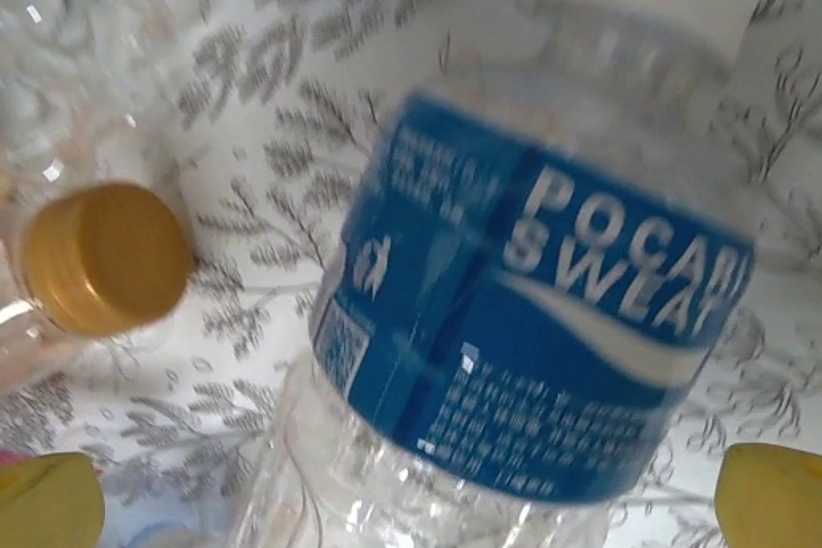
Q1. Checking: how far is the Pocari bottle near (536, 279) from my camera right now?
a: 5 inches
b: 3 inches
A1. b

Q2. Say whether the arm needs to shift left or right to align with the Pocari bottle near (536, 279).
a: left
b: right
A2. b

